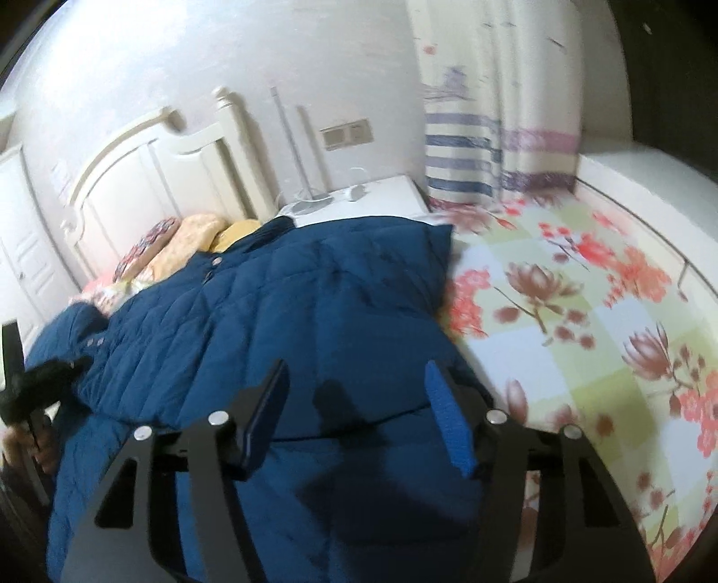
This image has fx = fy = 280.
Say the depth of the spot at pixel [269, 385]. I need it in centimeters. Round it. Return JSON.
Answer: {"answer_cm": 10}
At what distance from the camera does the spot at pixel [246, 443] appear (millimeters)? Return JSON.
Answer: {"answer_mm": 67}
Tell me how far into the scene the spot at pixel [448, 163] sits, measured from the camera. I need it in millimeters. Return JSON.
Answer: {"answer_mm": 641}
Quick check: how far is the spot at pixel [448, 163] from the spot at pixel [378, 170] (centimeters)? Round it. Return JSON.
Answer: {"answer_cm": 39}
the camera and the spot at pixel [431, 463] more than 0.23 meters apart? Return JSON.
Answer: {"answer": false}
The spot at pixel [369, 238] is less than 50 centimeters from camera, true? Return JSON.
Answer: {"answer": true}
